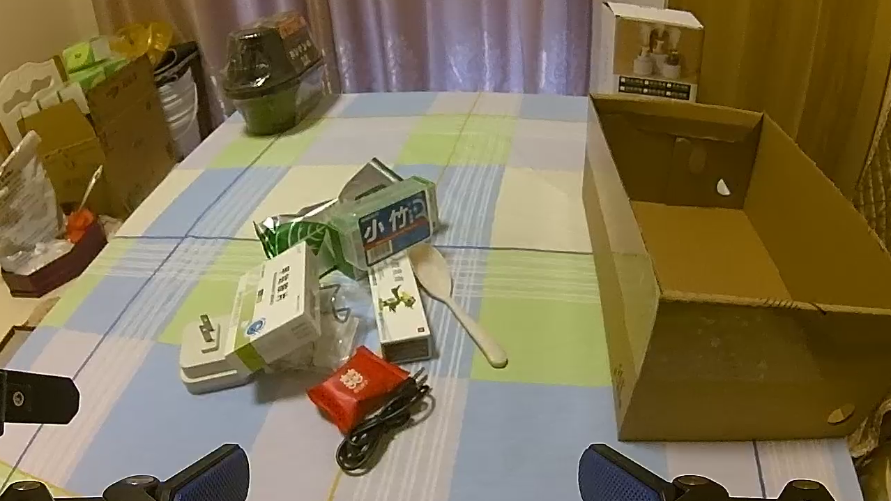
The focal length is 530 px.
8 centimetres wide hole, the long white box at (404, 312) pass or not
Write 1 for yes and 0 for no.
1

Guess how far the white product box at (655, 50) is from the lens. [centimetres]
about 58 centimetres

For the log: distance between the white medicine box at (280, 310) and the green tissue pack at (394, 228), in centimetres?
about 13 centimetres

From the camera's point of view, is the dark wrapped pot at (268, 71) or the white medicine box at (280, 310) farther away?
the dark wrapped pot

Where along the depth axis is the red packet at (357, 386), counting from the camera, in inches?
about 14 inches

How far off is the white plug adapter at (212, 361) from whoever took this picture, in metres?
about 0.38 metres

